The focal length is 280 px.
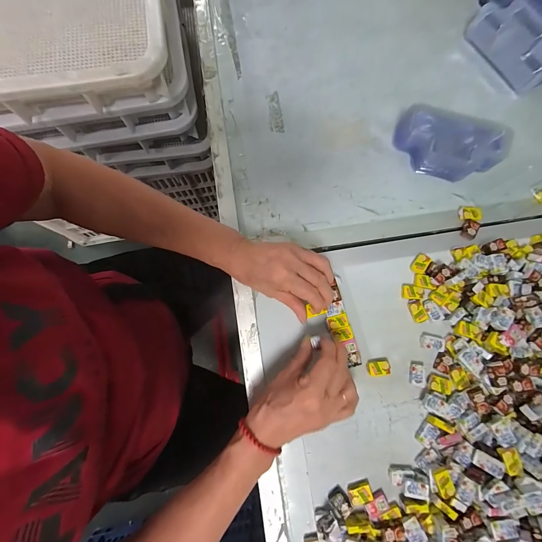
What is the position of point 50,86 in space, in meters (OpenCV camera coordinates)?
(-0.273, -0.228, 0.341)

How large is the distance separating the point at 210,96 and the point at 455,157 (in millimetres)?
366

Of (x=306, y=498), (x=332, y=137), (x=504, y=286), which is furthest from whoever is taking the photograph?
(x=332, y=137)

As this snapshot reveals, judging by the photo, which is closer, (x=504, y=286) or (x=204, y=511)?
(x=204, y=511)

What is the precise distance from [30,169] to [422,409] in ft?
1.59

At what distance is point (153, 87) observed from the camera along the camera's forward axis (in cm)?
39.9

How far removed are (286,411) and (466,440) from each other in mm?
234

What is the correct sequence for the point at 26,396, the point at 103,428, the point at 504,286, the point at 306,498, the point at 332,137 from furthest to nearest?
the point at 332,137
the point at 504,286
the point at 306,498
the point at 103,428
the point at 26,396

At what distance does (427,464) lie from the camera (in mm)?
324

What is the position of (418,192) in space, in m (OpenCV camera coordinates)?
(0.214, -0.114, 0.399)

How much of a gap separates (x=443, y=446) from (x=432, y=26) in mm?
642

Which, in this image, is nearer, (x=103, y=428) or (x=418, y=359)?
(x=103, y=428)

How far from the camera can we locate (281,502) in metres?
0.32

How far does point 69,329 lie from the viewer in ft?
0.70

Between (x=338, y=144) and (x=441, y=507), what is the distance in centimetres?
47.0

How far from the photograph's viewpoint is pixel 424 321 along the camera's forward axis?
13.92 inches

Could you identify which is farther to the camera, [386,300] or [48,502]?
[386,300]

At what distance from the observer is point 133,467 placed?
0.32 m

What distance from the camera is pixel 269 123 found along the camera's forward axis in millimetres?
417

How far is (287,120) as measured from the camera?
421 mm

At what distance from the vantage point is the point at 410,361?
13.80 inches

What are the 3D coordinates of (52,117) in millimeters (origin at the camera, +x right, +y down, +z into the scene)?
(-327, -229, 412)

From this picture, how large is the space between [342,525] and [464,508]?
0.13 metres
